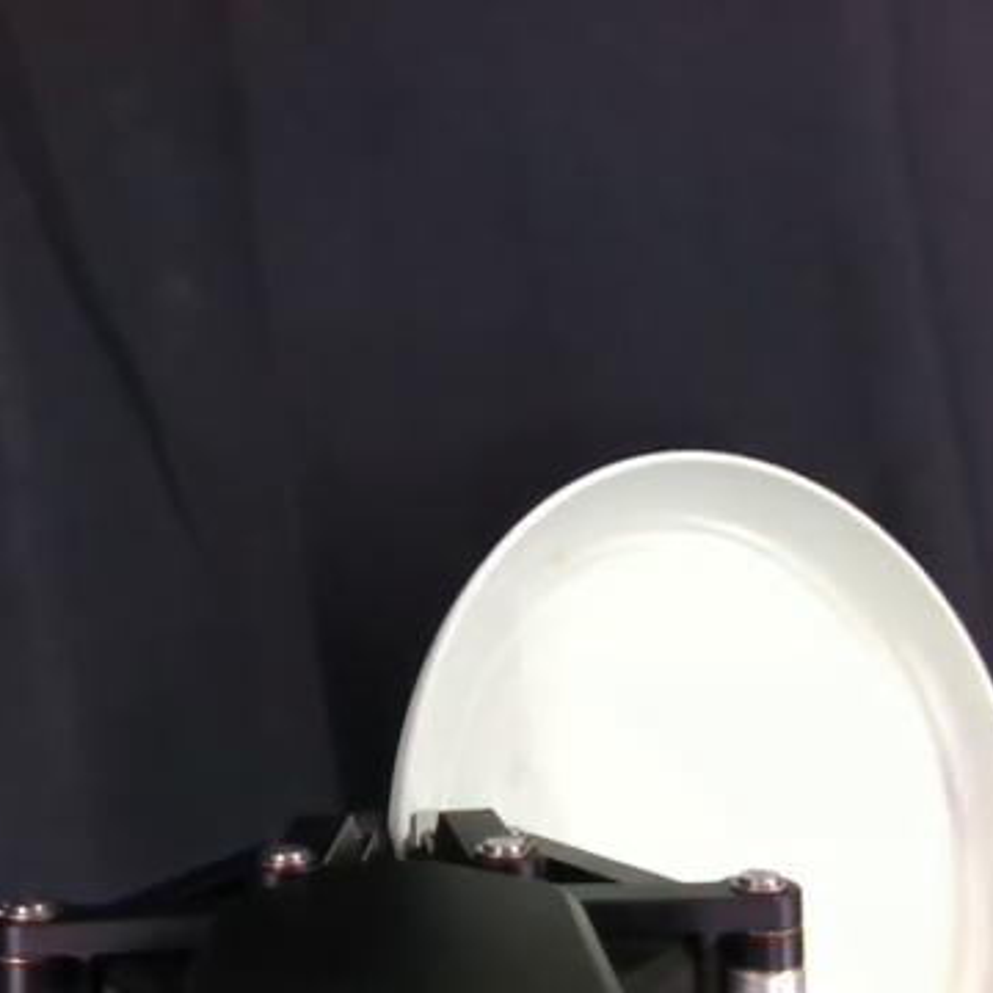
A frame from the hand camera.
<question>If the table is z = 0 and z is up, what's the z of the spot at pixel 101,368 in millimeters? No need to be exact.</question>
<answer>0 mm</answer>
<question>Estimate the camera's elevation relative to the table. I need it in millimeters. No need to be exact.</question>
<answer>328 mm</answer>
